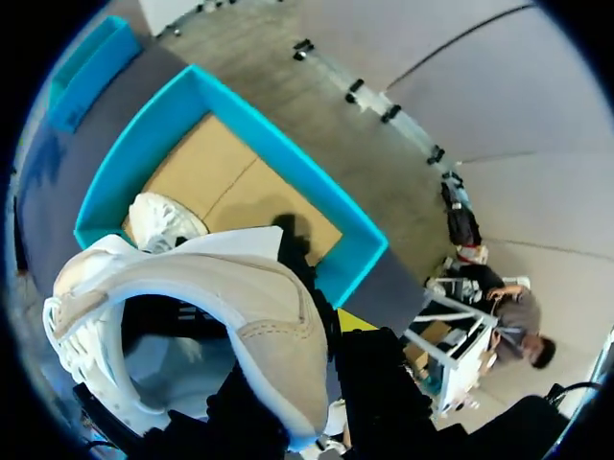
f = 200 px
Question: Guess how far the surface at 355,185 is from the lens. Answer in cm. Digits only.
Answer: 119.5

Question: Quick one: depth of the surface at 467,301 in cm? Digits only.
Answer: 166.1

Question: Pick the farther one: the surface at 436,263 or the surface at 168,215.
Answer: surface at 436,263

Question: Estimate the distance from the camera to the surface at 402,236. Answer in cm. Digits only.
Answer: 133.9

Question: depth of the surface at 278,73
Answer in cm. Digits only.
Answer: 99.5

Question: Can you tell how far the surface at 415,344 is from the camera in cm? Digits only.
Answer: 97.0

